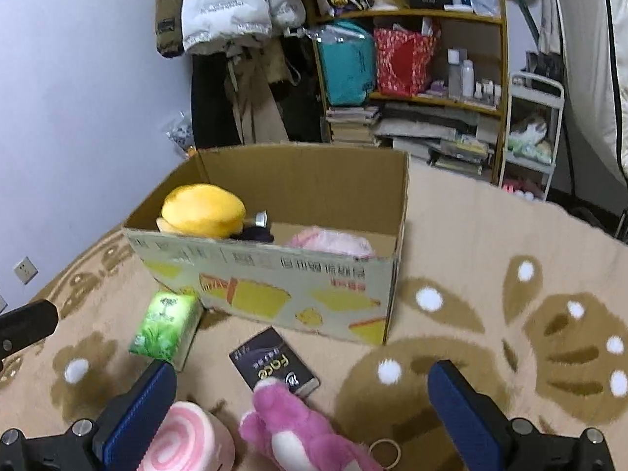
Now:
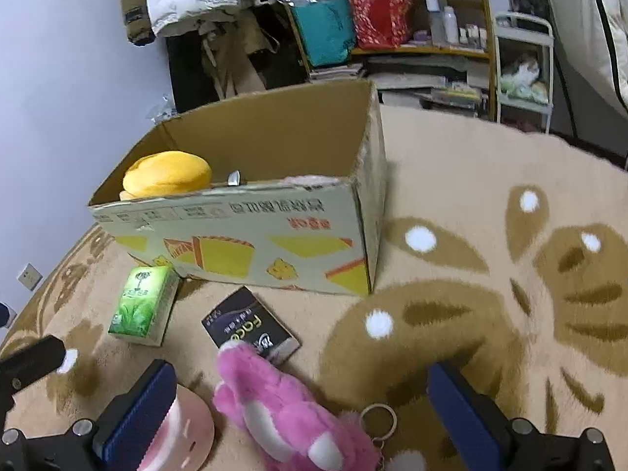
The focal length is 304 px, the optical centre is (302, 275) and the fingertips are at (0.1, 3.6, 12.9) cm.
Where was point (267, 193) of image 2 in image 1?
[319, 257]
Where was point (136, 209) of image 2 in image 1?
[180, 243]
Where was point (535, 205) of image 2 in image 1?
[530, 275]
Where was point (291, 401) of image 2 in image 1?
[320, 433]
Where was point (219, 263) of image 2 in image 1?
[250, 303]
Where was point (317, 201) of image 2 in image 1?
[361, 270]
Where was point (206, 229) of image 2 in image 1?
[248, 273]
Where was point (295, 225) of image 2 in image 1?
[335, 284]
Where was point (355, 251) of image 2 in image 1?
[381, 311]
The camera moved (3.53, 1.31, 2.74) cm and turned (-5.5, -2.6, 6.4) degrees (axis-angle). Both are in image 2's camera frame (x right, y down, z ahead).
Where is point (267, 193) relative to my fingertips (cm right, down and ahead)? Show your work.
Same point in image 1: (319, 257)
Lens distortion: small
Corrected for the turn = (319, 257) rotated by (5.5, 2.6, -6.4) degrees = (329, 225)
Parallax in x = 329 − 267 = 62 px
Pixels from centre = 329 − 302 = 27 px
Depth = (focal length × move right − pixels from centre × move ahead) / parallax = (304 × 3.53 − 27 × 2.74) / 62 = (1073.12 − 73.98) / 62 = 999.14 / 62 = 16.1 cm
Right of the camera ≈ -1.9 cm
Down from the camera ≈ -4.5 cm
From the fingertips = (right, down, depth) − fingertips = (-1.9, -4.5, 16.1) − (0.1, 3.6, 12.9) = (-2.0, -8.1, 3.2) cm
Between the fingers? no
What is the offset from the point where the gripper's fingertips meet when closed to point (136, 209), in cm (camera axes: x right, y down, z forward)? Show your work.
Same point in image 1: (180, 243)
Lens distortion: too large to triangulate
Depth ≈ 19.9 cm
Right of the camera ≈ -12.4 cm
Down from the camera ≈ -5.0 cm
From the fingertips = (right, down, depth) − fingertips = (-12.4, -5.0, 19.9) − (0.1, 3.6, 12.9) = (-12.5, -8.6, 7.0) cm
Between the fingers? no
